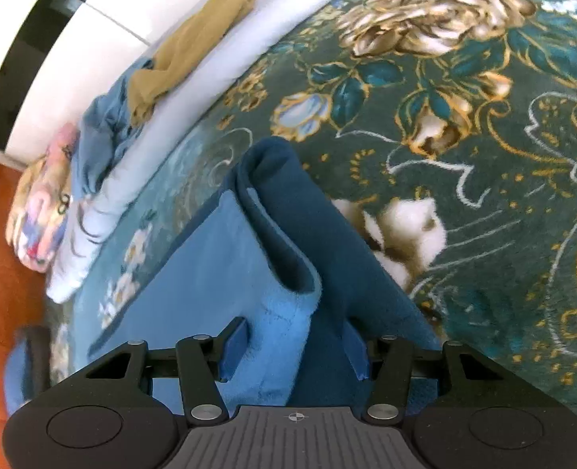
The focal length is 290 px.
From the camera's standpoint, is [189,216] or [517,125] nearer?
[517,125]

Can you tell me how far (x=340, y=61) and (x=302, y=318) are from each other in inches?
10.59

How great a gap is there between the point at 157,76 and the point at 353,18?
1.178 ft

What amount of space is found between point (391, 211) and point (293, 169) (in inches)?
3.11

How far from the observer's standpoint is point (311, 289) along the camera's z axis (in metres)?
0.15

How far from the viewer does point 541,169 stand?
0.13 meters

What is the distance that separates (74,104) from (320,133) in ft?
5.86

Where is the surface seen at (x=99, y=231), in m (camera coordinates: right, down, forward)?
(-0.376, -0.013, 0.509)

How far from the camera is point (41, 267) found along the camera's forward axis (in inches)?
38.08

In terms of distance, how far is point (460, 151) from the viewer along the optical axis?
0.17 metres

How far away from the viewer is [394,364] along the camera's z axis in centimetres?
7.3

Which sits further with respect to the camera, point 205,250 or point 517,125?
point 205,250

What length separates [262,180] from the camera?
0.751ft

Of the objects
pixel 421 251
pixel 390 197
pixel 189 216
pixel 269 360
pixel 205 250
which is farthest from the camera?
pixel 189 216

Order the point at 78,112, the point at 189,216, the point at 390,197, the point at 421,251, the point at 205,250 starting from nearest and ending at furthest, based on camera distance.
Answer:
the point at 421,251
the point at 390,197
the point at 205,250
the point at 189,216
the point at 78,112

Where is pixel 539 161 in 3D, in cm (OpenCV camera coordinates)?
(15.1, -4.9, 12.9)

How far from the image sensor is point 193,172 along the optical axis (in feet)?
1.26

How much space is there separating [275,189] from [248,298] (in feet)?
0.30

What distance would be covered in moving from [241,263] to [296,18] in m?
0.39

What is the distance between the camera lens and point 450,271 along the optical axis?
151 mm

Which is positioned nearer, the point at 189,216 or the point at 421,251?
the point at 421,251

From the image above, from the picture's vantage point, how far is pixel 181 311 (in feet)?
0.68

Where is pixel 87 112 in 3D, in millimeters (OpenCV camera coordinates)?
(-469, -294, 538)
